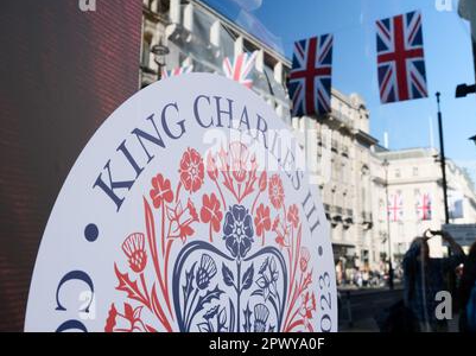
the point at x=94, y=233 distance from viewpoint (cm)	105.3
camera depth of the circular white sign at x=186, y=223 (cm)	118.4
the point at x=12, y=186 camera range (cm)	99.3
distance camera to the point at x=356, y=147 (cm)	154.5
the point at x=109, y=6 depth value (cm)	113.1
